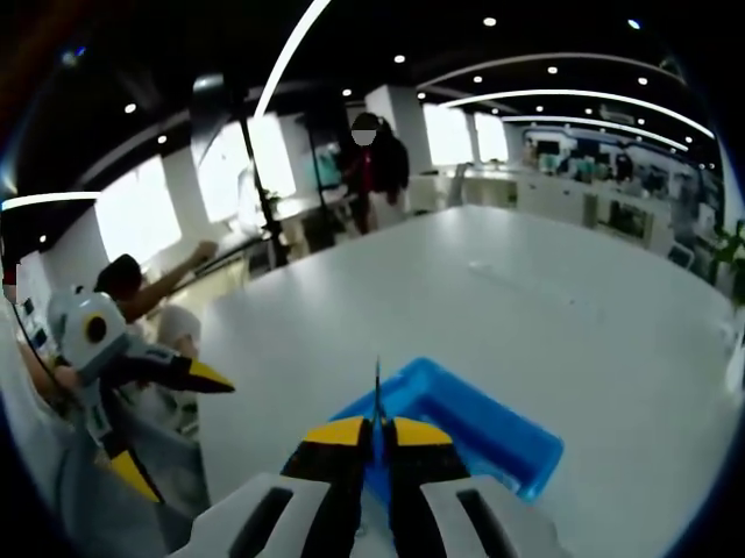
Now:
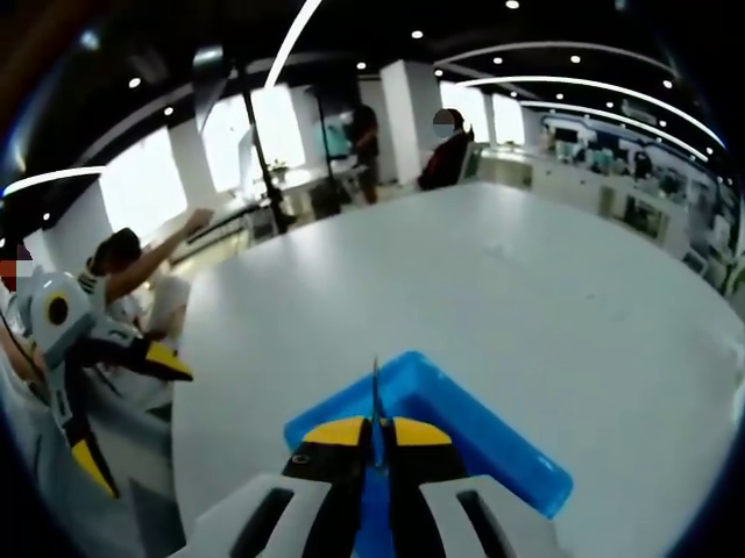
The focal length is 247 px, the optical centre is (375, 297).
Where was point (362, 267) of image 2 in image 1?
[365, 292]
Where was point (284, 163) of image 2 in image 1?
[276, 193]
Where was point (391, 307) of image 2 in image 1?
[395, 324]
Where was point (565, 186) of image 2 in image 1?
[549, 199]
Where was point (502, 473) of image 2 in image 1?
[501, 450]
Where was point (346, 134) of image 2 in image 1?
[335, 163]
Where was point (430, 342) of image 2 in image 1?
[432, 351]
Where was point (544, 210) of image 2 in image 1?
[528, 226]
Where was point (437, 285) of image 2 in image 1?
[433, 303]
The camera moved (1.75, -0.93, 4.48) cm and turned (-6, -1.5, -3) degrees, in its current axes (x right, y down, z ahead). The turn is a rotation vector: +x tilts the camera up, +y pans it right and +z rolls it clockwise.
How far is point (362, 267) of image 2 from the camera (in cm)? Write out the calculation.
Same point in image 1: (365, 292)
Lens distortion: small
With the camera's turn undone = (365, 292) rotated by (6, 1.5, 3) degrees = (372, 266)
Disparity in x = 372 − 362 = 10 px
Pixels from centre = 372 − 375 = -3 px
Depth = (focal length × move right − pixels from centre × move ahead) / disparity = (247 × 1.75 − (-3) × 4.48) / 10 = (432.25 − (-13.44)) / 10 = 445.69 / 10 = 44.6 cm
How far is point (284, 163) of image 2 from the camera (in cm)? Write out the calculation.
Same point in image 1: (276, 193)
Lens distortion: too large to triangulate
Depth by eye ≈ 249.6 cm
